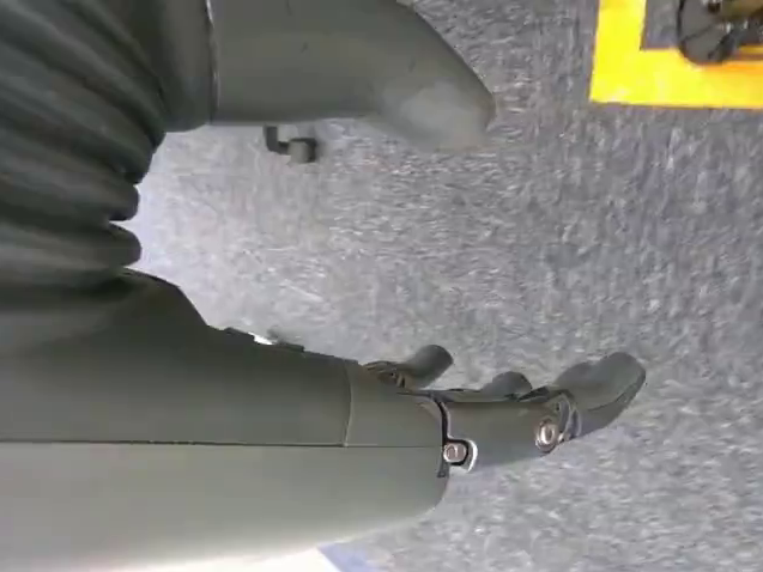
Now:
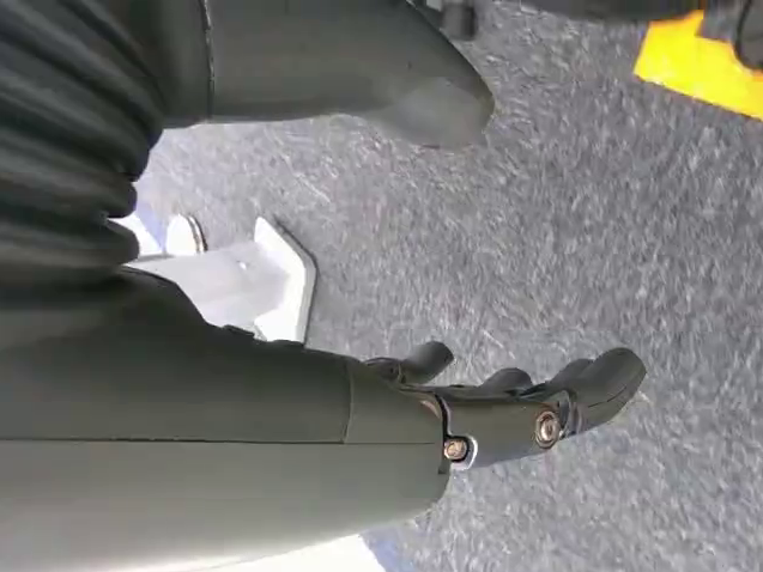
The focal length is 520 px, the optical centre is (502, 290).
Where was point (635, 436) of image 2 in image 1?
[688, 454]
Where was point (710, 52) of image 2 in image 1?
[658, 60]
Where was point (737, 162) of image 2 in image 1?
[713, 152]
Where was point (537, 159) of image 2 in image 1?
[517, 204]
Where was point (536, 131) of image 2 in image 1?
[509, 178]
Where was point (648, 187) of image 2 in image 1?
[633, 200]
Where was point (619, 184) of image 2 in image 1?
[604, 205]
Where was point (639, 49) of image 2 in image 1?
[589, 77]
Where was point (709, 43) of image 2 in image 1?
[655, 53]
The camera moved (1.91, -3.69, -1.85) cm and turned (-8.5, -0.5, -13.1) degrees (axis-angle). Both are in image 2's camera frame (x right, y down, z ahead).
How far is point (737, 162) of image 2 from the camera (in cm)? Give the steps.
Match in image 1: (713, 152)
Lens distortion: small
Without the rotation = (713, 152) rotated by (8.5, 0.5, 13.1) degrees = (764, 121)
Shift in y = 121 - 162 = -41 px
Pixels from centre = 121 - 290 = -169 px
Depth = (focal length * move down - pixels from centre * move ahead) / shift = (520 * (-3.69) - (-169) * (-1.85)) / (-41) = (-1918.8 - 312.65) / (-41) = -2231.45 / (-41) = 54.4 cm
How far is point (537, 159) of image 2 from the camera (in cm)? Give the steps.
Match in image 1: (517, 204)
Lens distortion: small
Without the rotation = (517, 204) rotated by (8.5, 0.5, 13.1) degrees = (551, 129)
Shift in y = 129 - 159 = -30 px
Pixels from centre = 129 - 290 = -161 px
Depth = (focal length * move down - pixels from centre * move ahead) / shift = (520 * (-3.69) - (-161) * (-1.85)) / (-30) = (-1918.8 - 297.85) / (-30) = -2216.65 / (-30) = 73.9 cm
